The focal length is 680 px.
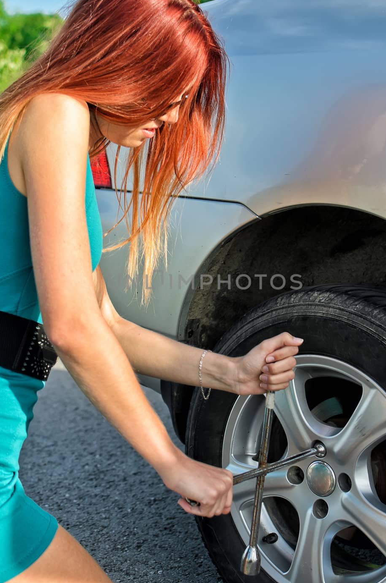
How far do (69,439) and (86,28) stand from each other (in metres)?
2.28

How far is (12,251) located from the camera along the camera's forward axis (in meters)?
1.19

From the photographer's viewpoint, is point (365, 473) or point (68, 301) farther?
point (365, 473)

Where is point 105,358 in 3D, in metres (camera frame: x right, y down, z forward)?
(-0.14, 0.11, 1.10)

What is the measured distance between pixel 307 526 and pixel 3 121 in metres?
1.14

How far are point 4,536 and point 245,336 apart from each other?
0.77 meters

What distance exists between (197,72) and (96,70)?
7.9 inches

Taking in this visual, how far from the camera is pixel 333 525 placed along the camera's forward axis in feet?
5.22

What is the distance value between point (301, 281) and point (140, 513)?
113cm

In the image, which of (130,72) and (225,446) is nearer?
(130,72)

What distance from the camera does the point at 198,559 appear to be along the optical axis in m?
2.15

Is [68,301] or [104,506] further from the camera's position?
[104,506]

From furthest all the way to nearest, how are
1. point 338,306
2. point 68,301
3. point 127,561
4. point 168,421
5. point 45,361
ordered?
point 168,421 → point 127,561 → point 338,306 → point 45,361 → point 68,301

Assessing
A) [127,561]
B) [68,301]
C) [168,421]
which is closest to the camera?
[68,301]

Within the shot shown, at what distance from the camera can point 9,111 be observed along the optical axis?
1157 mm

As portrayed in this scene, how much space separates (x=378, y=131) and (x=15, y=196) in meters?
0.78

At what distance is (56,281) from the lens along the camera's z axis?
1055 millimetres

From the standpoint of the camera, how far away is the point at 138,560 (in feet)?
7.09

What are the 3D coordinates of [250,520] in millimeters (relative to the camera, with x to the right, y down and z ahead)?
(149, 589, 1759)

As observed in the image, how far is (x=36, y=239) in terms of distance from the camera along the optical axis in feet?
3.50

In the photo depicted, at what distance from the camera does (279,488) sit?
170cm

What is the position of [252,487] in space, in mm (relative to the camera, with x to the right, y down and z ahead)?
(153, 500, 1744)

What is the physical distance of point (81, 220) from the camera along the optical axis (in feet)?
3.58
